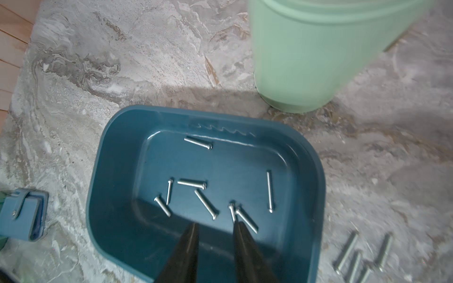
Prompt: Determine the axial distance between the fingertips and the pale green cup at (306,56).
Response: 5.3 cm

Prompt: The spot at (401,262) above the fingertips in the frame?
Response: No

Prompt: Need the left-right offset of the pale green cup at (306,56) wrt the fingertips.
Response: Right: 5.7 cm

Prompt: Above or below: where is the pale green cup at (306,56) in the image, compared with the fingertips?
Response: Above

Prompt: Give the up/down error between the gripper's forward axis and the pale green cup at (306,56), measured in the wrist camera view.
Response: Up: 8.7 cm

